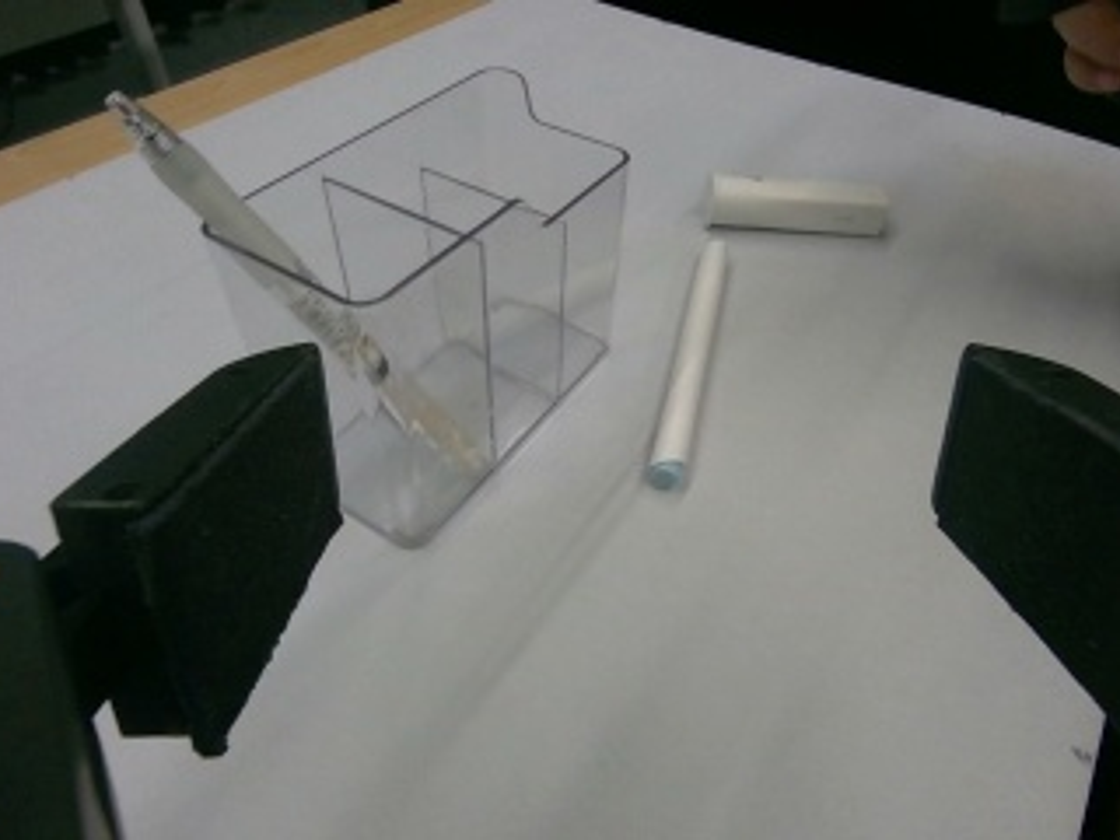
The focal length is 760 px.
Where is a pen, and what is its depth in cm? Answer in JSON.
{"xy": [183, 169], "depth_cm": 18.4}
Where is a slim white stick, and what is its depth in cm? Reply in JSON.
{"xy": [705, 295], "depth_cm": 33.1}
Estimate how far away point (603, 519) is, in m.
0.261
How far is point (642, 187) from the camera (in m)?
0.412
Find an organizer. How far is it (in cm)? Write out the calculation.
Position in the image: (439, 194)
Edges: (367, 130), (539, 422)
Size in the image = sqrt((539 - 367)^2 + (422 - 130)^2) = 339 px
Physical size ≈ 11.4 cm
Depth = focal length * physical size / size in the image = 760 * 11.4 / 339 = 25.6 cm
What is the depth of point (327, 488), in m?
0.097
